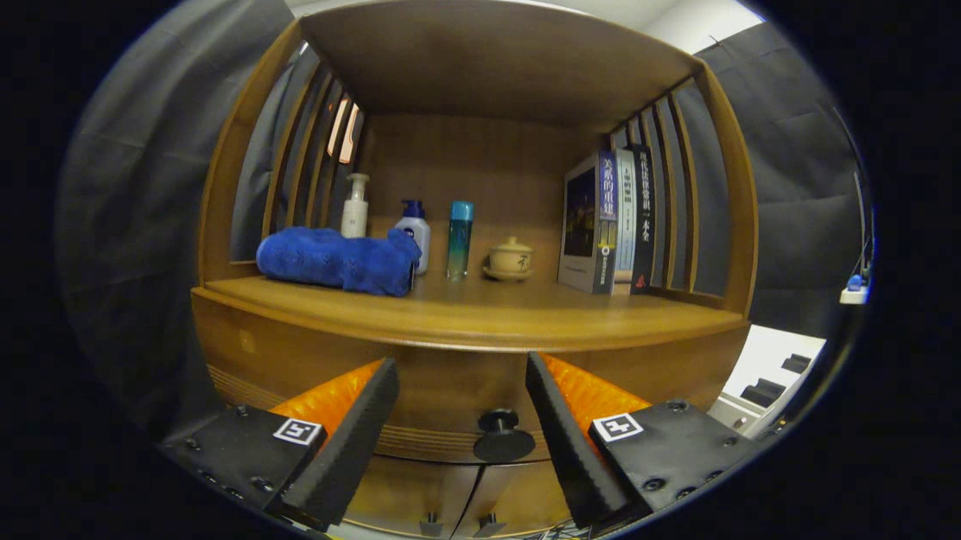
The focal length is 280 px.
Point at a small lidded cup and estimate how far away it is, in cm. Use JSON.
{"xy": [511, 259], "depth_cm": 45.6}
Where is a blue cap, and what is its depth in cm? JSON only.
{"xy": [413, 208], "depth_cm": 47.0}
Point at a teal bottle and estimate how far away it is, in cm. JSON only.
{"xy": [460, 239], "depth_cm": 46.6}
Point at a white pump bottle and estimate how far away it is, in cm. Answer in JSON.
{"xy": [354, 208], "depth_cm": 45.6}
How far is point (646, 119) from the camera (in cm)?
38.3
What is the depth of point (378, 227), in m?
0.536
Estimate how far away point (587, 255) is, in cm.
41.3
